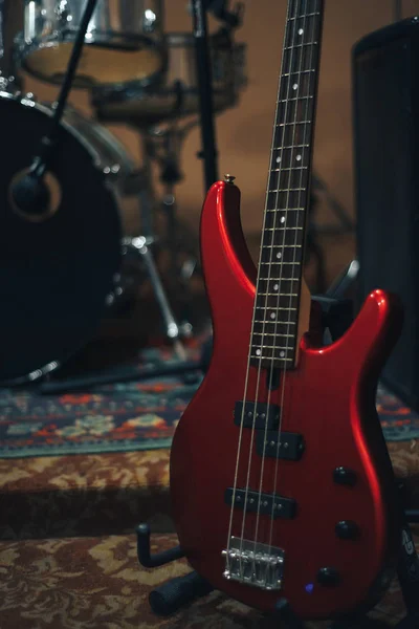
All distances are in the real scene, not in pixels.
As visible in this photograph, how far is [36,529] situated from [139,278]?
133 cm

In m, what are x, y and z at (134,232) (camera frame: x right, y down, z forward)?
(-0.31, -0.35, 3.09)

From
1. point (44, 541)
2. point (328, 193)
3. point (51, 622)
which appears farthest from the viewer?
point (328, 193)

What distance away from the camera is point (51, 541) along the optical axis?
1.25 metres

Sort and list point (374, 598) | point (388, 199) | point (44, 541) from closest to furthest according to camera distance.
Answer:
point (374, 598)
point (44, 541)
point (388, 199)

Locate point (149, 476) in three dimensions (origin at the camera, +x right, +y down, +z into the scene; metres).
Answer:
(-0.10, 0.28, 1.27)

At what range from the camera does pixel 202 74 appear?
1373mm

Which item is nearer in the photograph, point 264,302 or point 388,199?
point 264,302

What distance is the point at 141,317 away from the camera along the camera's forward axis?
2.71m

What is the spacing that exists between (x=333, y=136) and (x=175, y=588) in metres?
2.56

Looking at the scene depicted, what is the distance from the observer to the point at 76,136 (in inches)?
66.7

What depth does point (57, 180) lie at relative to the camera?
172 centimetres

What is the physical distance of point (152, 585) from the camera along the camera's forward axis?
110 centimetres

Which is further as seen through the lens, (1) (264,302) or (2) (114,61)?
(2) (114,61)

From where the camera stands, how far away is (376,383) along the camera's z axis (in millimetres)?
839

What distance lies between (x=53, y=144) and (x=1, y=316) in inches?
16.7

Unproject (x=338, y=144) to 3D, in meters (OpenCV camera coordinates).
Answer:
(0.57, -0.74, 3.22)

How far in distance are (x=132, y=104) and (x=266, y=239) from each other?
1369 millimetres

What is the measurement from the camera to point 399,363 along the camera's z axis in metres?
1.57

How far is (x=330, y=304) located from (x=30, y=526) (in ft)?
2.27

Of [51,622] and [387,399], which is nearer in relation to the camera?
[51,622]

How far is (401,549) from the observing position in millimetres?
901

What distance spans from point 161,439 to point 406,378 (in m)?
0.53
